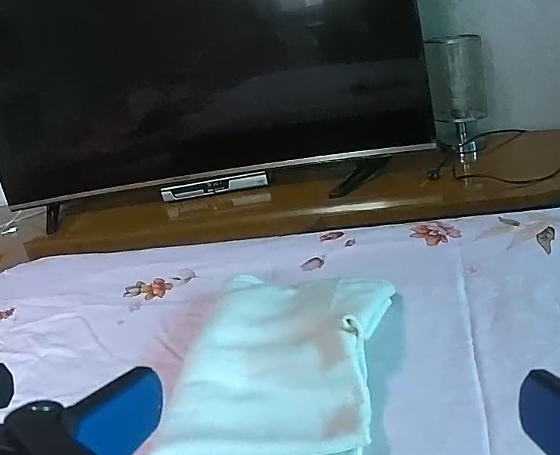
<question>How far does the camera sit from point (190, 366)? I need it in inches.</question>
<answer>It's roughly 21.7 inches from the lens.</answer>
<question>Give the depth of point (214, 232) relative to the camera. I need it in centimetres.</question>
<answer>121.8 centimetres from the camera.</answer>
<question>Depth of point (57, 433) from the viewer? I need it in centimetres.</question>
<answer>Looks like 8.0 centimetres.</answer>
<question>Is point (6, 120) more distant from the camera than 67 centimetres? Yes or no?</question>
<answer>Yes</answer>
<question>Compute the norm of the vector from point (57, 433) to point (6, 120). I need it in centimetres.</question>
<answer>About 152.9 centimetres, straight-line.</answer>
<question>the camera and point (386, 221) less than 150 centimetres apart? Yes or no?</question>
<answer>Yes</answer>
